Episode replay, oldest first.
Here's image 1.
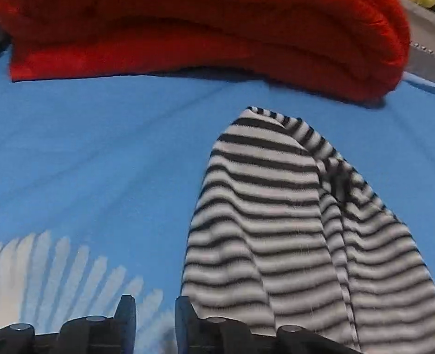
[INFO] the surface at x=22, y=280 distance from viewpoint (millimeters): 197
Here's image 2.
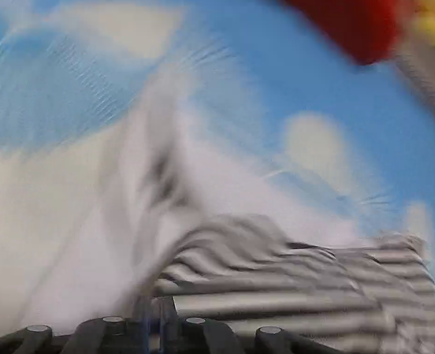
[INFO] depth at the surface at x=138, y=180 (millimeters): 278
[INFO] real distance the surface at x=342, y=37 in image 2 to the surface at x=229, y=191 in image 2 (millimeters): 555
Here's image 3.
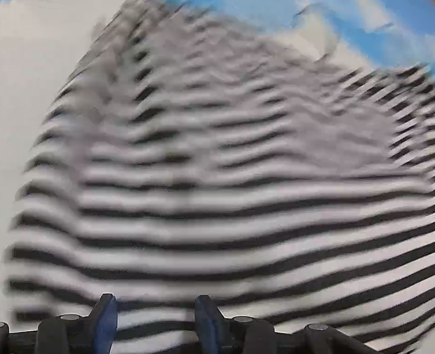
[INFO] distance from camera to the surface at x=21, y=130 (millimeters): 208
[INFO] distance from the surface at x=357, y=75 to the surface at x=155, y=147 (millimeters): 288
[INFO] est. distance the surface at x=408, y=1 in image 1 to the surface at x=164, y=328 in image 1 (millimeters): 1116
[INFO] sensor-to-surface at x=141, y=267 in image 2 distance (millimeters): 246
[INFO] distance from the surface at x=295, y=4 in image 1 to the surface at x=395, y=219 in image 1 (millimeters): 252
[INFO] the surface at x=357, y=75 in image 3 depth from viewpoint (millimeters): 392
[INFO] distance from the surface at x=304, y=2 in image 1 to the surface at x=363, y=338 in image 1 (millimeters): 341
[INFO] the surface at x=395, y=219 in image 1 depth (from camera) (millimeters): 298
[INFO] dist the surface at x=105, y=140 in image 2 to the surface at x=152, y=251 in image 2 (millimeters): 101
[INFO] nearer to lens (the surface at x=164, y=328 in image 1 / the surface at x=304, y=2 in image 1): surface at x=164, y=328 in image 1
